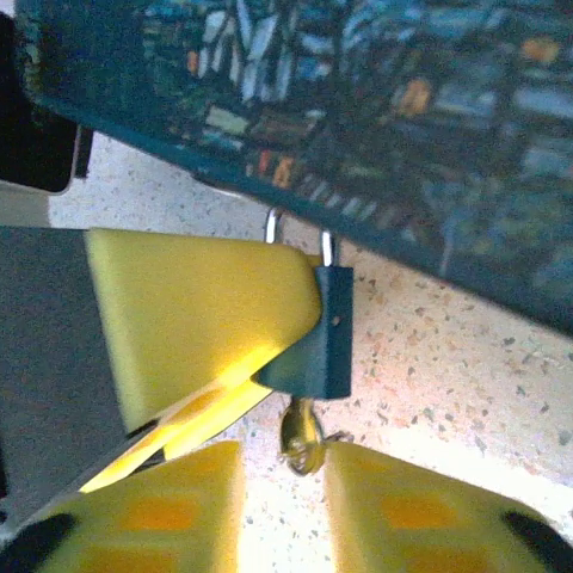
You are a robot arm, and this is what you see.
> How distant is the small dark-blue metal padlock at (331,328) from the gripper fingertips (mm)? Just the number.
31
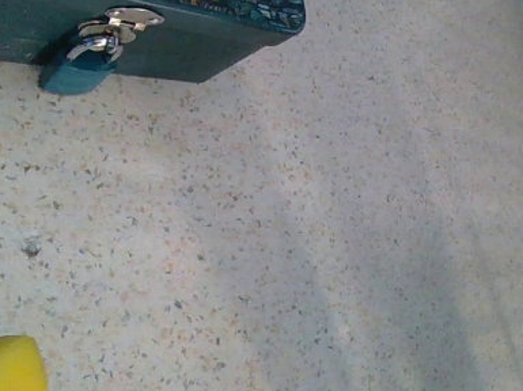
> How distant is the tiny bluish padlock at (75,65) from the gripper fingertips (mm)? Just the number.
172
